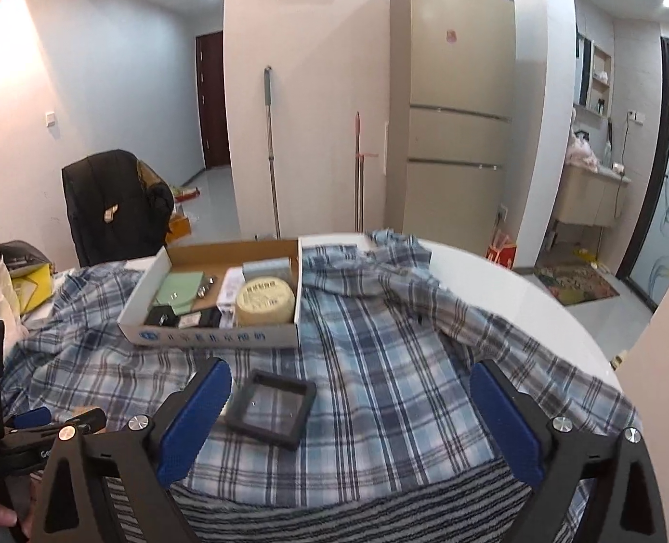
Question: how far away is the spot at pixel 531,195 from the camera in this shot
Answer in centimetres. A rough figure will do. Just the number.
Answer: 138

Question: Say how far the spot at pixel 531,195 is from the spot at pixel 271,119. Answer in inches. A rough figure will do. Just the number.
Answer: 61

